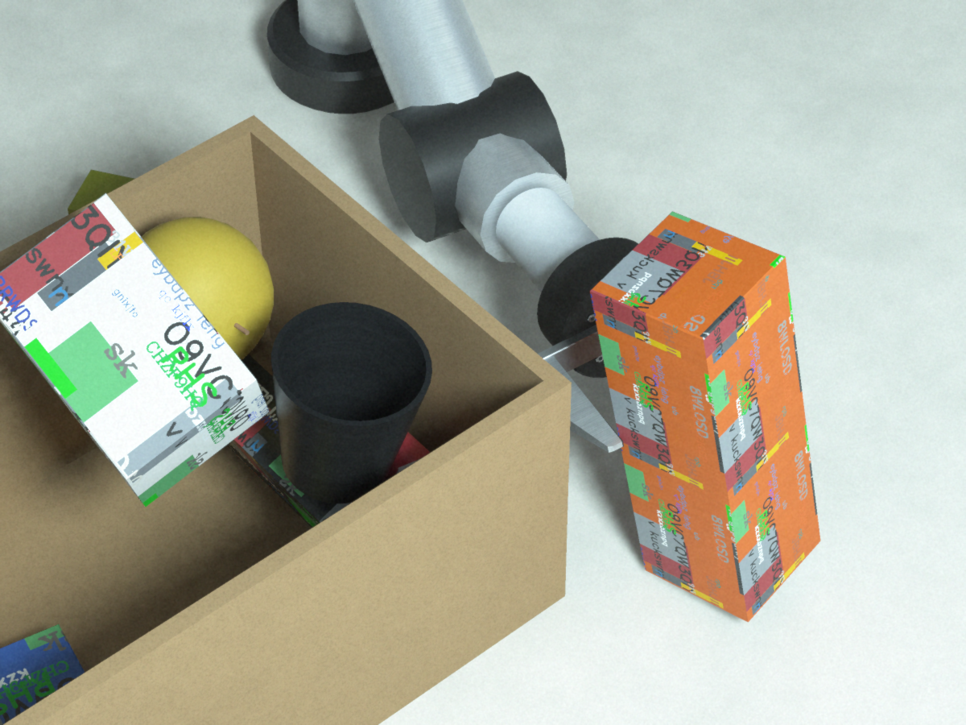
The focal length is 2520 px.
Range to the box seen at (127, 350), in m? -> From the lens, the box seen at (127, 350) is about 1.21 m away.
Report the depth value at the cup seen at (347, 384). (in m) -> The distance between the lens and the cup seen at (347, 384) is 1.29 m.
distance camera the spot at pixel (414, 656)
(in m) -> The spot at pixel (414, 656) appears at a camera distance of 1.29 m.
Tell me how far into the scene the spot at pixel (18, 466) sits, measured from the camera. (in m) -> From the look of it, the spot at pixel (18, 466) is 1.39 m from the camera.
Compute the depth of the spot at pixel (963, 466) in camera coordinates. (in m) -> The z-distance from the camera to the spot at pixel (963, 466) is 1.42 m.
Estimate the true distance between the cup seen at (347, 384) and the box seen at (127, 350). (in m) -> The distance separating the cup seen at (347, 384) and the box seen at (127, 350) is roughly 0.13 m.
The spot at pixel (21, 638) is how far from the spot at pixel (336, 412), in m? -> The vector from the spot at pixel (336, 412) to the spot at pixel (21, 638) has a length of 0.21 m.
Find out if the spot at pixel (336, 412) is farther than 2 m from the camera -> No.
